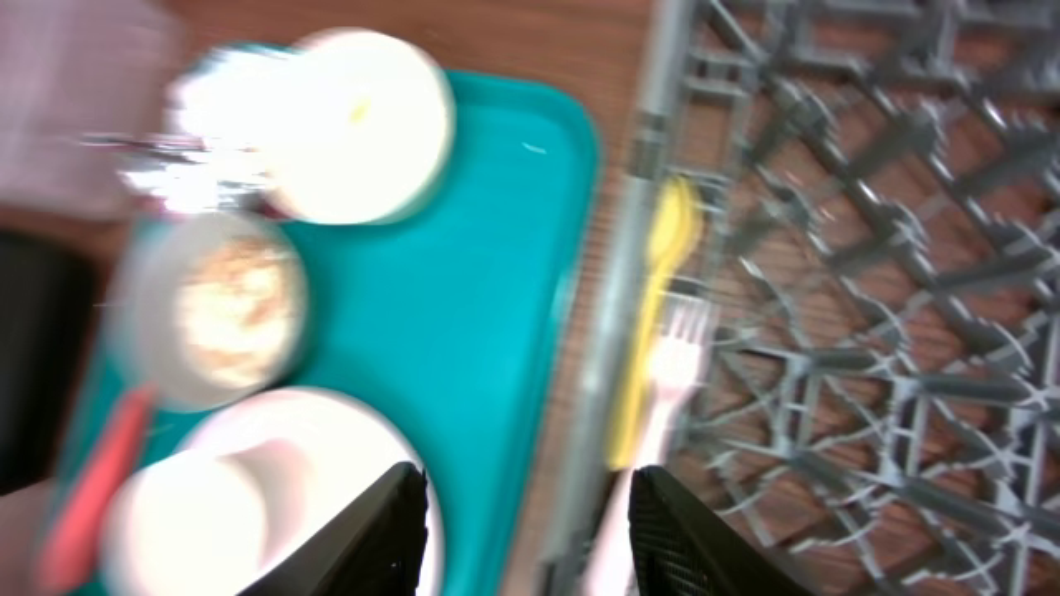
For the scrap-filled bowl at <211, 305> to end up horizontally centred in the image, which way sideways does it need to move?
=> right
If the robot picked up the teal tray at <443, 287>, would it need to carry it left or right to reach the scrap-filled bowl at <211, 305>?
=> left
Is the scrap-filled bowl at <211, 305> narrower than a width of 6.8 inches? Write 1 for yes and 0 for no.
=> 1
